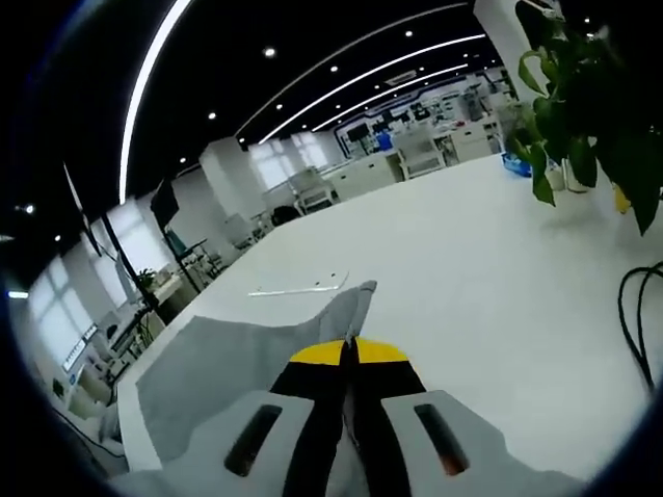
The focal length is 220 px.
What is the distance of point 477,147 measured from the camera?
1735mm

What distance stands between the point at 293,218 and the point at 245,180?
2433 mm

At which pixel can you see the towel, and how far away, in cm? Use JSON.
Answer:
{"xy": [238, 363], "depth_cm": 30.5}

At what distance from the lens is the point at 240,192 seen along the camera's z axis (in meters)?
4.226

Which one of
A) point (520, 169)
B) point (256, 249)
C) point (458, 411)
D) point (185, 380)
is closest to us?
point (458, 411)

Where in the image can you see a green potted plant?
[586,103]

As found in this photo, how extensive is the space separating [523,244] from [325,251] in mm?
438

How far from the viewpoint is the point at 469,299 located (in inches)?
8.34

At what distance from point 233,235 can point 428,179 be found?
3431 millimetres

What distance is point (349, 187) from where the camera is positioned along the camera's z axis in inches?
106.92

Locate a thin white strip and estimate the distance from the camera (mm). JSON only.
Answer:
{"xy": [295, 291], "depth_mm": 446}

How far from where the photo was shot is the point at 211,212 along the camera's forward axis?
4566 millimetres

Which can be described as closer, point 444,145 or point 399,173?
point 444,145

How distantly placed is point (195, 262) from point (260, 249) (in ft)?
5.456

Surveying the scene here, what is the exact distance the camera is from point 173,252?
1668 mm

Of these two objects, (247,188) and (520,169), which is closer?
(520,169)

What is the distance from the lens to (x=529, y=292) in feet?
0.533

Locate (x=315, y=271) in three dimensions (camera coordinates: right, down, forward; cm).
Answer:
(-3.5, 5.1, 48.3)

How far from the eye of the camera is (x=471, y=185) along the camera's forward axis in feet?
1.551

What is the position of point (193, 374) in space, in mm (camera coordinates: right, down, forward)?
(-271, 247, 315)
